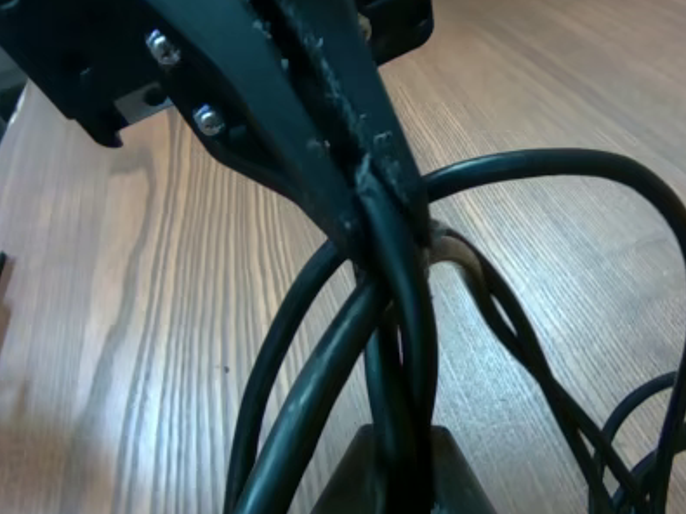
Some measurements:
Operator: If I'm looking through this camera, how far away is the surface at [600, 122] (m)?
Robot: Roughly 0.403 meters.
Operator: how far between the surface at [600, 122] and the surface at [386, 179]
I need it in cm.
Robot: Roughly 37.7 centimeters.
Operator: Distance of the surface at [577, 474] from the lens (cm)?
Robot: Roughly 24.2 centimeters.
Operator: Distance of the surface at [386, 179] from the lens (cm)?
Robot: Roughly 8.8 centimeters.
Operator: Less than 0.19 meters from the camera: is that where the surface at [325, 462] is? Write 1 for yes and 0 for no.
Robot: 0
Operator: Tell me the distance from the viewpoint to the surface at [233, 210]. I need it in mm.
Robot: Roughly 454 millimeters.
